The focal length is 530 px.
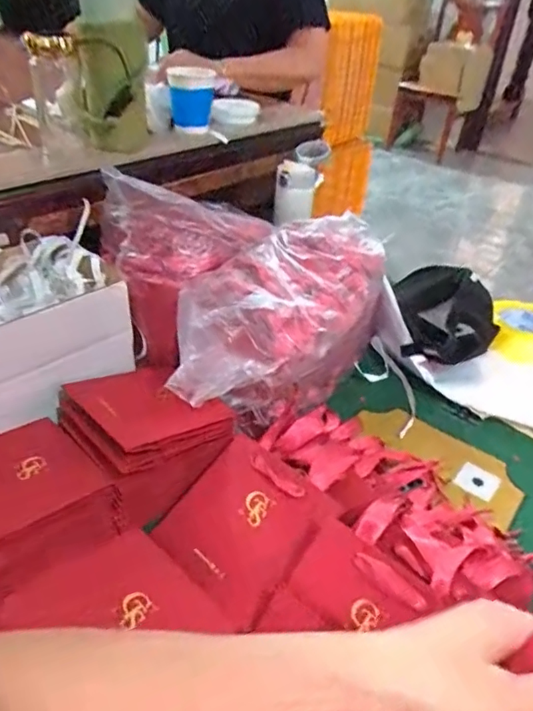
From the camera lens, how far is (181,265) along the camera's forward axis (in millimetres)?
643

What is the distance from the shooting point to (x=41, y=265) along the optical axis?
62.6cm

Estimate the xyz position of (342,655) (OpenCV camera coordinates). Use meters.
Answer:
(0.040, 0.159, 0.283)

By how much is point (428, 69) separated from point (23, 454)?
2661 millimetres

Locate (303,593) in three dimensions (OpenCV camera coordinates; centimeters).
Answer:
(3.1, 19.6, 44.0)

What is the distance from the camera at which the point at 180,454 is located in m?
0.548

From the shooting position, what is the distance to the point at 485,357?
0.745m

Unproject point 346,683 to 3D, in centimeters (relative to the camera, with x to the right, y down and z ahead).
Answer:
(4.2, 17.2, 27.9)

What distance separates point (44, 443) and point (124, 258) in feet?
0.764

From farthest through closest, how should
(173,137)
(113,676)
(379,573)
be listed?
(173,137), (379,573), (113,676)

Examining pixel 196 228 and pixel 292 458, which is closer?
pixel 292 458

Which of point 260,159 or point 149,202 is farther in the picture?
point 260,159

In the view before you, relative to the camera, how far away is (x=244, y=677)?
28.5 cm

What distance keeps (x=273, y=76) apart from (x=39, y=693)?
3.611 ft

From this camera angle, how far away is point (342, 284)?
636 mm

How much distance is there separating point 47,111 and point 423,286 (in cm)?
61.7

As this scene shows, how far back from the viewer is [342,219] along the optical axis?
2.286 feet

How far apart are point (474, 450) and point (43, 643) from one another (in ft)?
1.716

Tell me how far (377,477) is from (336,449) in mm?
51

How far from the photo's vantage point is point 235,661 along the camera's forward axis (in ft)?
0.936

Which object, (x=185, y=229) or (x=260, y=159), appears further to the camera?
(x=260, y=159)

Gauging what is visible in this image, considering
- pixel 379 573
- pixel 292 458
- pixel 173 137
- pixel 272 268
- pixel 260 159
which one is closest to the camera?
pixel 379 573

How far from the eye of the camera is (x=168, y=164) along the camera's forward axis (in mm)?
745
